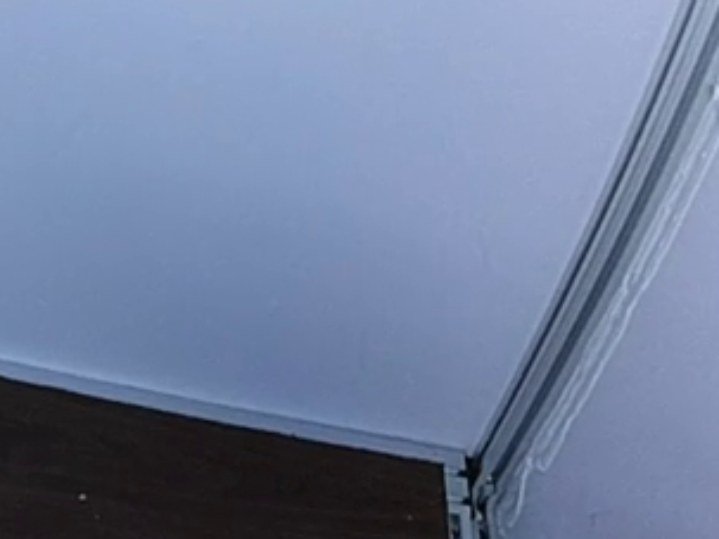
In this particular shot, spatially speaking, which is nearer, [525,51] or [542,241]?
[525,51]

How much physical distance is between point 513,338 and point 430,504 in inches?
5.57

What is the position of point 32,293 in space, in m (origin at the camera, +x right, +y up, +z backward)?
(-0.248, -0.015, -0.577)

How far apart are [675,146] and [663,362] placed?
13.7 cm

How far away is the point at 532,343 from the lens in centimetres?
61.1

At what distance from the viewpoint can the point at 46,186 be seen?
0.532 meters

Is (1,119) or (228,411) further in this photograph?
(228,411)

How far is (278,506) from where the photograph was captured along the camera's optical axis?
555mm

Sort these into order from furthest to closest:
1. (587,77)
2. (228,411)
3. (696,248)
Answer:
(228,411)
(587,77)
(696,248)

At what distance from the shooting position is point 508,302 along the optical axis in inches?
23.35

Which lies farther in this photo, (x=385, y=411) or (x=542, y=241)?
(x=385, y=411)

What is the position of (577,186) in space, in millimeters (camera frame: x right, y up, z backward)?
(151, 58, -543)

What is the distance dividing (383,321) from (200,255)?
14.3cm

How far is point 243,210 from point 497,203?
174mm

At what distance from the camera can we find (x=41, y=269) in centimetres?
56.7

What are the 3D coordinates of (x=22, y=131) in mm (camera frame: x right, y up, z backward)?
(-225, 97, -508)

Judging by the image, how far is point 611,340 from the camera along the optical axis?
1.793 feet

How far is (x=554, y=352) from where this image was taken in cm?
59.1

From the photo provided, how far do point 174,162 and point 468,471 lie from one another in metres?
0.347

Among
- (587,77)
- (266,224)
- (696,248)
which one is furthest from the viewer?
(266,224)

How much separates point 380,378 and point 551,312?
143 mm

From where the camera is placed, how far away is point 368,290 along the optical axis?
0.586 meters

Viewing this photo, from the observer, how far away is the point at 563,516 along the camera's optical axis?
1.790ft
